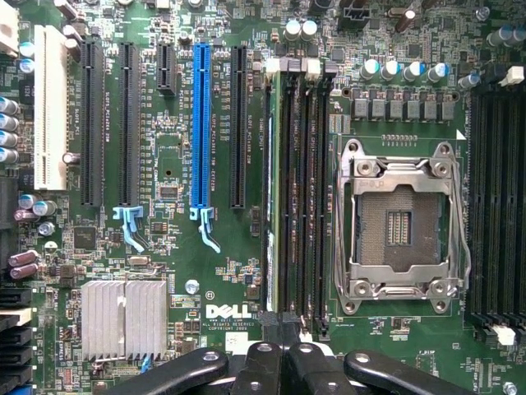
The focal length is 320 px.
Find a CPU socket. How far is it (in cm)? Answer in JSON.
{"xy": [399, 205], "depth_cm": 19.2}
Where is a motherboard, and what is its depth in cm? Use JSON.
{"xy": [223, 166], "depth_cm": 18.9}
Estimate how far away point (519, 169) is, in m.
0.195
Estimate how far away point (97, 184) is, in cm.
17.9
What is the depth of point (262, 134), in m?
0.190
